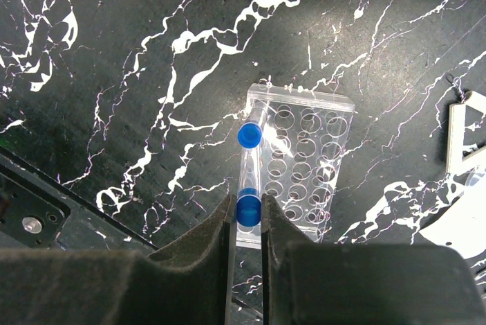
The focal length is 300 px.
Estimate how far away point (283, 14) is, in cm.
21.6
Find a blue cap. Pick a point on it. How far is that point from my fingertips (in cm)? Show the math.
Where the fingertips would meet: pixel (248, 200), depth ≈ 14.9 cm
Blue cap: pixel (250, 131), depth ≈ 16.2 cm
Forward = object depth - fingertip depth = 16.2 - 14.9 = 1.3 cm
Right of the fingertips ≈ 0.0 cm
Down from the fingertips ≈ -3.6 cm
Straight-line distance = √(forward² + right² + down²) = √(1.3² + 0.0² + (-3.6)²) = 3.8 cm
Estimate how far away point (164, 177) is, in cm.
27.7
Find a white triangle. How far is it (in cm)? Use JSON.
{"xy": [460, 163], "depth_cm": 24.0}
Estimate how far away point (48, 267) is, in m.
0.032
